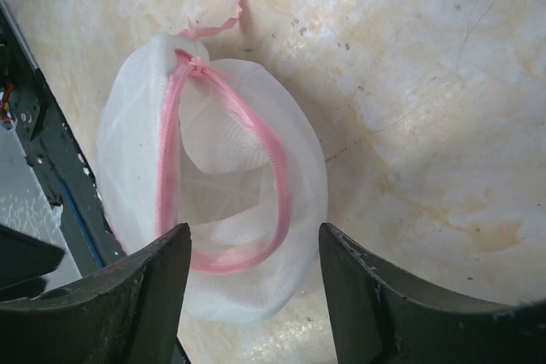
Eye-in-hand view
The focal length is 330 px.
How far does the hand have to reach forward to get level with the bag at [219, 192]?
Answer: About 3.1 centimetres along the axis.
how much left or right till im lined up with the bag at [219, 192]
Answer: 2.0 centimetres to the left or so.
